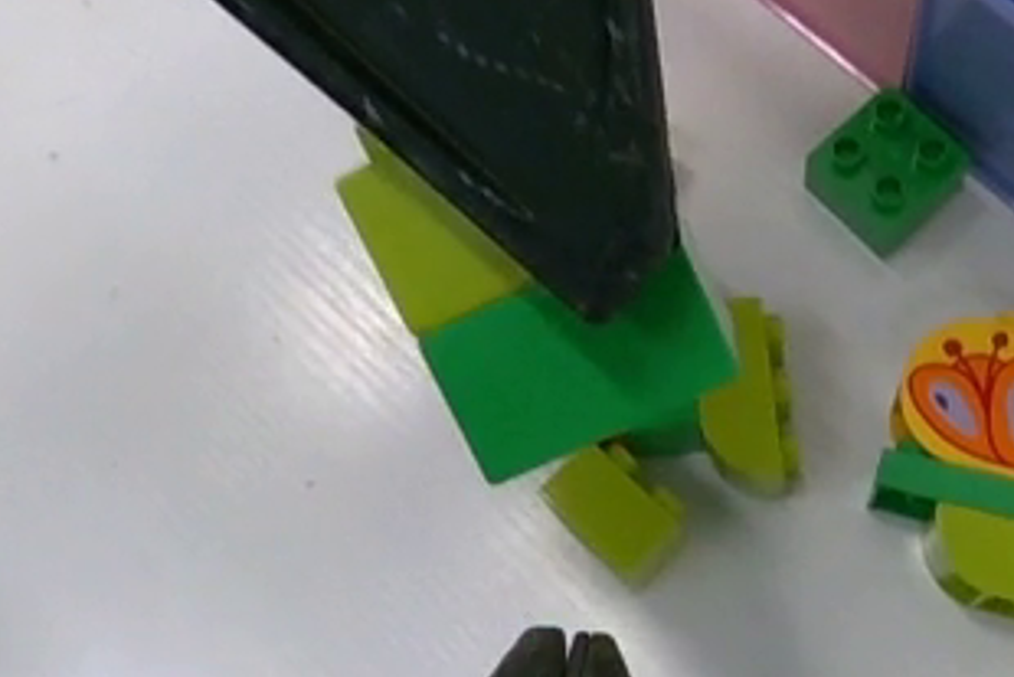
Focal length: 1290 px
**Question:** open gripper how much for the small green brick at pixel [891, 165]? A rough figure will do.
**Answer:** Roughly 4 cm.

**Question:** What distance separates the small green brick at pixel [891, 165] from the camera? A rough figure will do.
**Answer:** Looks like 35 cm.

